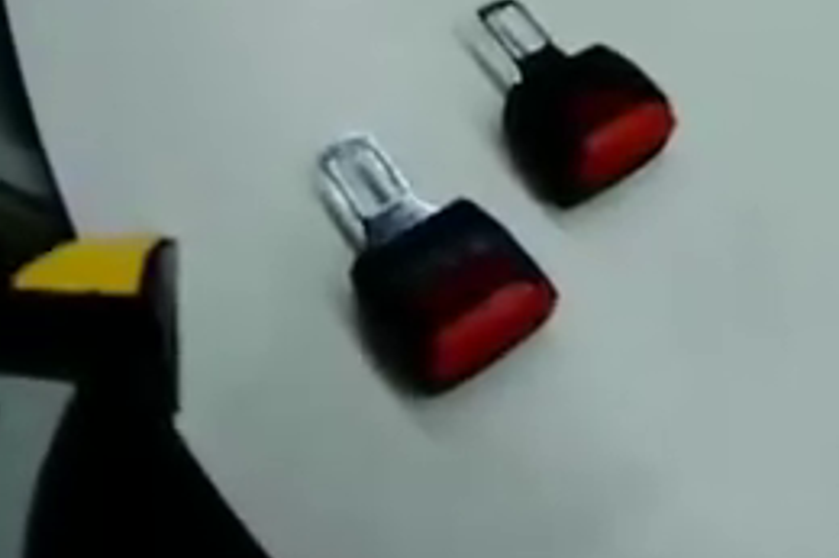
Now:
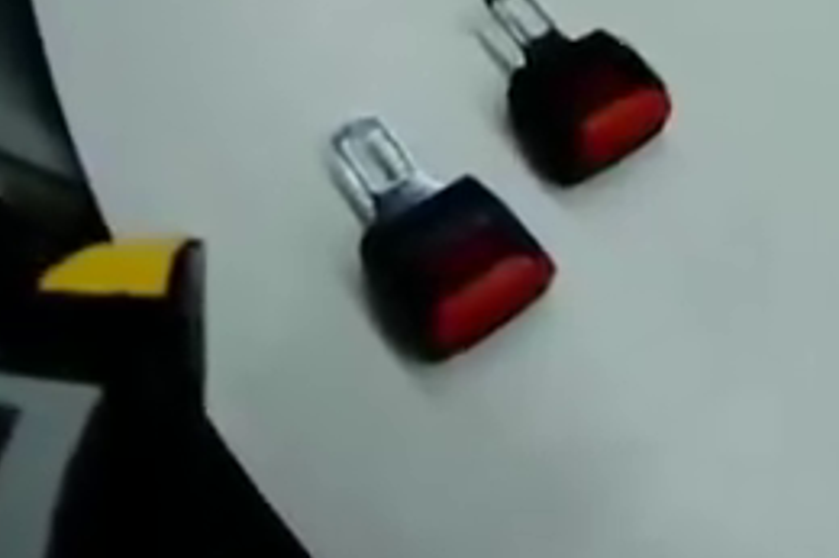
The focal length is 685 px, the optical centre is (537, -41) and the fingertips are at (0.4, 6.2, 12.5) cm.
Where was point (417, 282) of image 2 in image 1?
[413, 311]
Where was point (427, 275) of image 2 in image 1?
[423, 304]
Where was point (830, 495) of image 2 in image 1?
out of view
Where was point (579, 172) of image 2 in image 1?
[580, 192]
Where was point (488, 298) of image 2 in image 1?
[488, 327]
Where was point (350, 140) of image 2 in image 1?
[338, 160]
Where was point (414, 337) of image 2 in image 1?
[410, 369]
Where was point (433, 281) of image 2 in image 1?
[429, 311]
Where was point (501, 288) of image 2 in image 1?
[501, 317]
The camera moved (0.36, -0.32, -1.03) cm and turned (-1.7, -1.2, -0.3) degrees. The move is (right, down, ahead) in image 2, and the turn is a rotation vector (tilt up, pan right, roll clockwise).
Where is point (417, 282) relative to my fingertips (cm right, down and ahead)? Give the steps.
Match in image 1: (413, 311)
Lens distortion: too large to triangulate
Depth by eye ~ 18.3 cm
Right of the camera ~ -3.5 cm
Down from the camera ~ 9.5 cm
From the fingertips = (right, down, depth) - fingertips = (-3.5, 9.5, 18.3) - (0.4, 6.2, 12.5) = (-3.9, 3.3, 5.8) cm
If I closed now, would that point be between the fingertips? no
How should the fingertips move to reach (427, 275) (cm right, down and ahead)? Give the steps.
Match in image 1: (423, 304)
Lens distortion: too large to triangulate
Depth by eye ~ 18.4 cm
Right of the camera ~ -3.2 cm
Down from the camera ~ 9.3 cm
From the fingertips = (right, down, depth) - fingertips = (-3.2, 9.3, 18.4) - (0.4, 6.2, 12.5) = (-3.6, 3.1, 5.9) cm
If I closed now, would that point be between the fingertips? no
